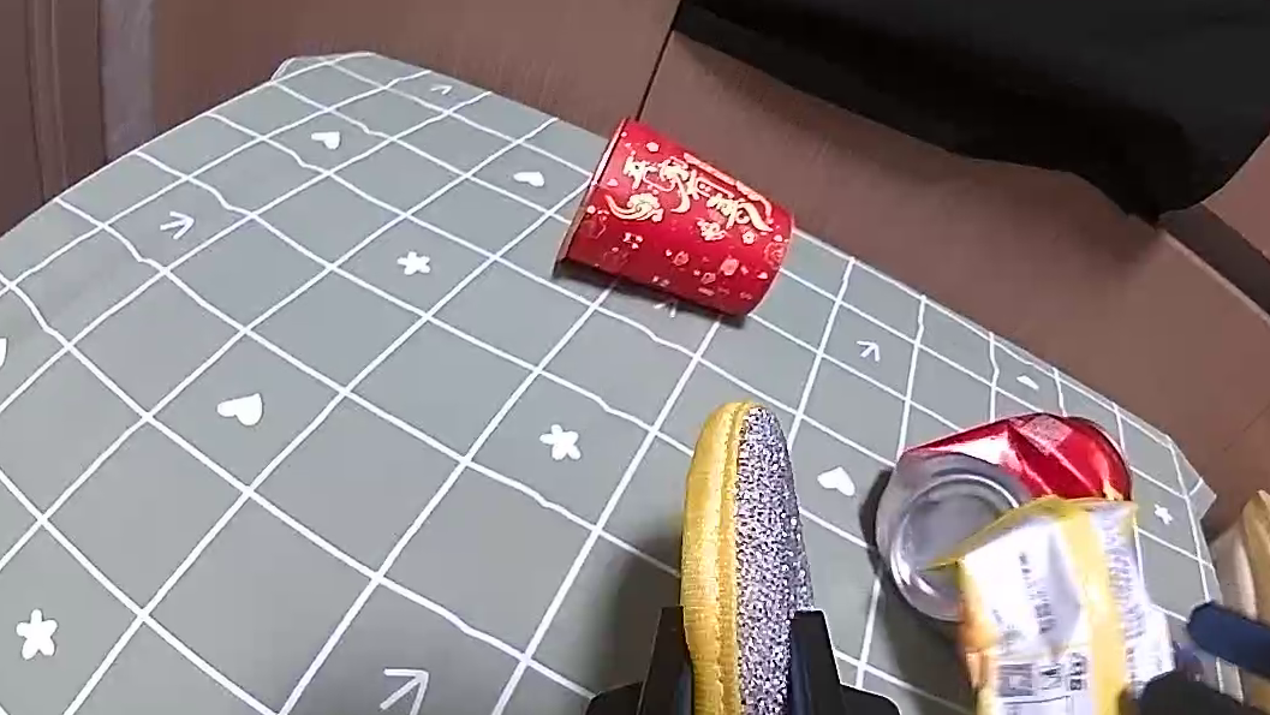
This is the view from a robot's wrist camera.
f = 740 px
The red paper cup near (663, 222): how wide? Just about 2.2 inches.
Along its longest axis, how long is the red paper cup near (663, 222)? I'd put the red paper cup near (663, 222) at 3.2 inches.
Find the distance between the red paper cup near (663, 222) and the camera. 10.7 inches or so.
